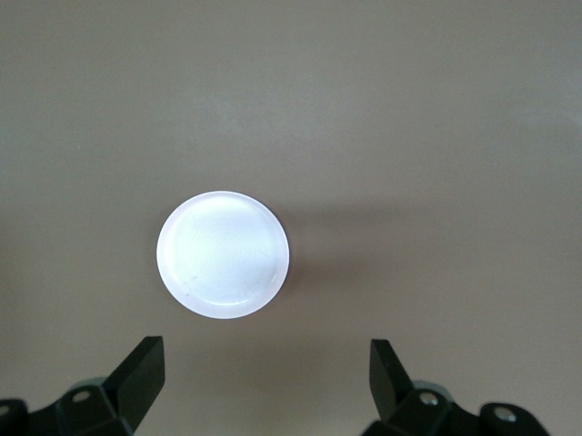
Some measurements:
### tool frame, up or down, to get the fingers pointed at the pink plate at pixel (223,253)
Down

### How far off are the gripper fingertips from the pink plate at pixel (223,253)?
About 36.0 cm

